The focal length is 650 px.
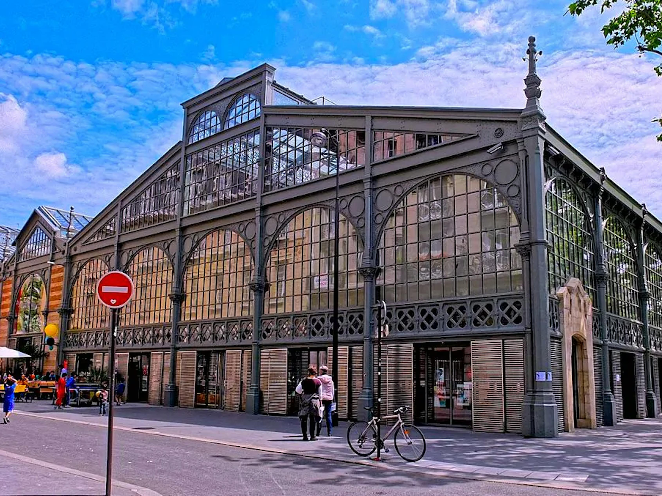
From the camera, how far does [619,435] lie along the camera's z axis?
2004cm

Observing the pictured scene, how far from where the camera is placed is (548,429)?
1884 cm

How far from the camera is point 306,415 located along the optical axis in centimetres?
1674

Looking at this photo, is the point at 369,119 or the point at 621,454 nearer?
the point at 621,454

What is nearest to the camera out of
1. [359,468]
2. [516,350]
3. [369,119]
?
[359,468]

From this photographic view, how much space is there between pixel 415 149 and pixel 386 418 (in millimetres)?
12848

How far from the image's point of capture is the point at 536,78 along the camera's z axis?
21076 mm

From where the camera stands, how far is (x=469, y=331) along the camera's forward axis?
69.4 ft

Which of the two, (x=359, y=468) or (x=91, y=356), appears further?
(x=91, y=356)

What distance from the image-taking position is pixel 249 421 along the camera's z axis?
23820mm

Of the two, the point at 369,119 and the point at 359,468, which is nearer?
the point at 359,468

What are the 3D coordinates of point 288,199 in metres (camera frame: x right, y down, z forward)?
(-1.87, -2.14, 28.48)

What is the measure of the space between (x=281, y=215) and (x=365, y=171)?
5344 mm

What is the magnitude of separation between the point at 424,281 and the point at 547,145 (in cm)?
617

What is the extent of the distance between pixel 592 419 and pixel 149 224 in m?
25.2

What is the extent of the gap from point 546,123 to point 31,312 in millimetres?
38554

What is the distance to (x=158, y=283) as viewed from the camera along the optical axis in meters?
35.2

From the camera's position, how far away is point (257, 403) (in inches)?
1093

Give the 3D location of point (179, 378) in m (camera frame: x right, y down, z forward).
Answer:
(-7.63, 6.54, 32.34)

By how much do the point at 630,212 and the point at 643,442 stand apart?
14.9m

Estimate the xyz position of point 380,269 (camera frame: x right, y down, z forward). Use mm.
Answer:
(1862, 800, 24387)

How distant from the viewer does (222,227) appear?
105 feet

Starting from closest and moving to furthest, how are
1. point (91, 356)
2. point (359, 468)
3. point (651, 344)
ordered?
point (359, 468) < point (651, 344) < point (91, 356)
